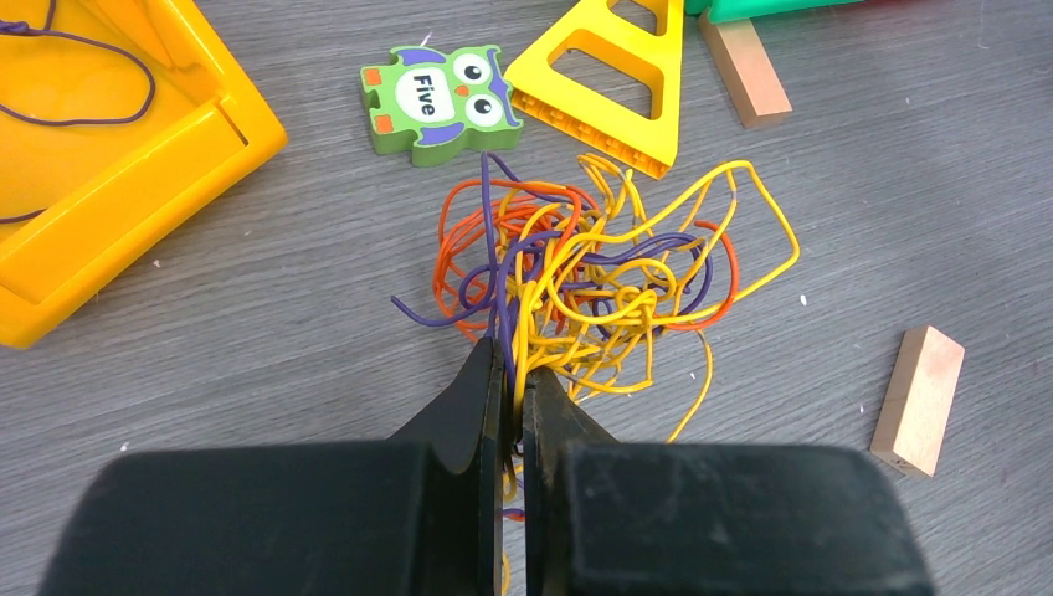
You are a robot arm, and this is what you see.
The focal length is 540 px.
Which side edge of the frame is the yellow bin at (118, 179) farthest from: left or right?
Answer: Right
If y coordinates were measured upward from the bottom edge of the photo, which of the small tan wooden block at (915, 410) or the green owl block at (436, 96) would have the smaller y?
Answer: The small tan wooden block
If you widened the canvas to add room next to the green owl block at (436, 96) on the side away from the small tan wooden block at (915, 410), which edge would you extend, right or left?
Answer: Left
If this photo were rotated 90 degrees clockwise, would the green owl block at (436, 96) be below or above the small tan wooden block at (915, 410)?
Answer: Above
